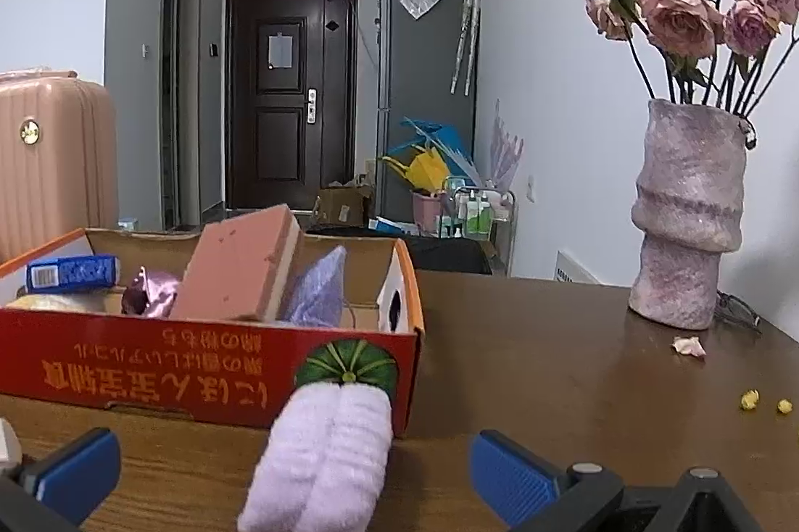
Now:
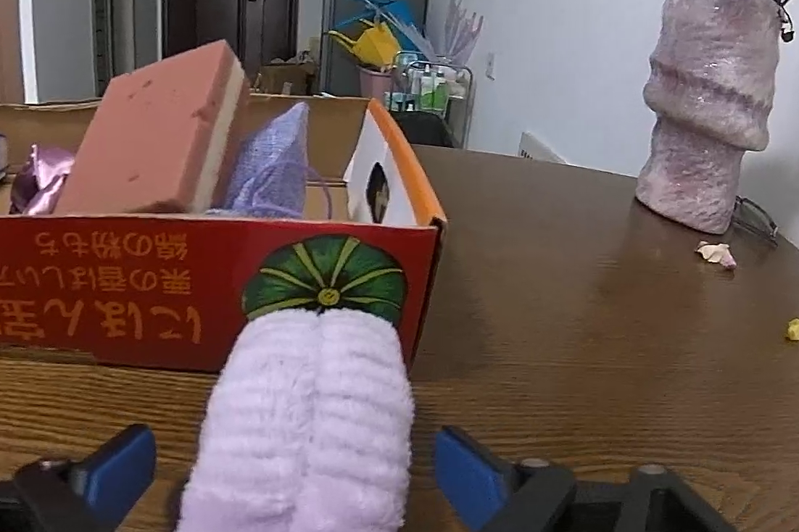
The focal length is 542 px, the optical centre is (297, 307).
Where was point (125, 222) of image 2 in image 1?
[222, 326]
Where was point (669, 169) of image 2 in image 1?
[653, 279]
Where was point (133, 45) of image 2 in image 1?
[198, 165]
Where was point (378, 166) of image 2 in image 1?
[396, 293]
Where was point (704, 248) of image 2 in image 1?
[677, 342]
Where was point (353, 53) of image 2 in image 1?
[406, 178]
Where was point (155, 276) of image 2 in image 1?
[239, 361]
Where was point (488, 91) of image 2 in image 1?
[529, 213]
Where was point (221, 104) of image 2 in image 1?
[283, 250]
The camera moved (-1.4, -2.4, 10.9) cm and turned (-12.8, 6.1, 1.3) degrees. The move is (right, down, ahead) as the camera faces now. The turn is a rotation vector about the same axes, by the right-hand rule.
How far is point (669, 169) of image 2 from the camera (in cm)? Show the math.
In image 1: (653, 279)
Lens distortion: too large to triangulate
Depth ≈ 39.8 cm
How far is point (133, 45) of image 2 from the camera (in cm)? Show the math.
In image 1: (198, 165)
Lens distortion: too large to triangulate
Depth ≈ 339.1 cm
